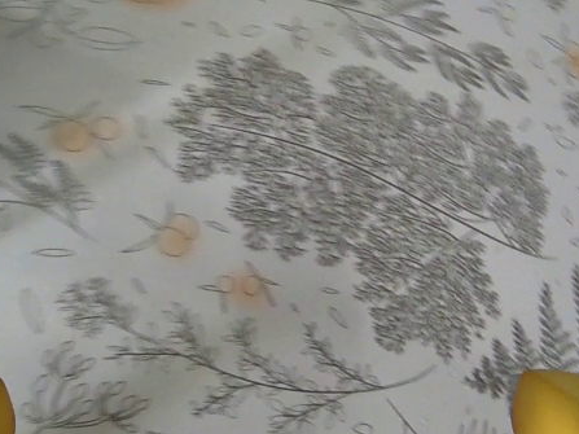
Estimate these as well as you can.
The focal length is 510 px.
How far does the spot at (x=408, y=100) lie from the point of view of this shot, in inches? 8.0
Say the depth of the spot at (x=450, y=132). (in inches) 8.2
Could you figure out which of the spot at (x=544, y=86) and the spot at (x=136, y=397) is farther away? spot at (x=544, y=86)
Estimate how far from the lens the spot at (x=159, y=223) is. (in inches) 6.5
How far is the spot at (x=165, y=56) away from the spot at (x=450, y=132), in inches? 4.5
